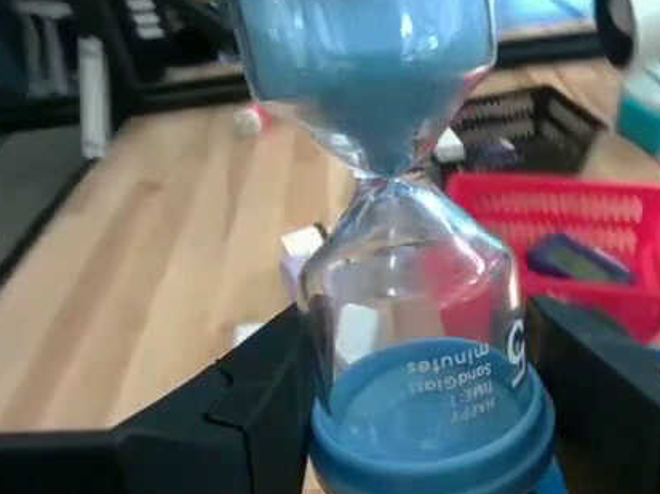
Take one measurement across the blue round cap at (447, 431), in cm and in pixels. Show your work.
True size ≈ 3.9 cm
Edge pixels: (314, 431), (552, 431)
Size in the image = 552 − 314 = 238 px
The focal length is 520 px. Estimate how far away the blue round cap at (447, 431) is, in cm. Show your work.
Depth = focal length × true size ÷ size in the image = 520 × 3.9 ÷ 238 = 8.5 cm
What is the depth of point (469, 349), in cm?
7.9
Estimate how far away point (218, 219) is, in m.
0.482
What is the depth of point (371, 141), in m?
0.076
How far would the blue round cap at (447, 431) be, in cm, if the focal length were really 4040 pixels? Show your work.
Depth = focal length × true size ÷ size in the image = 4040 × 3.9 ÷ 238 = 66.2 cm
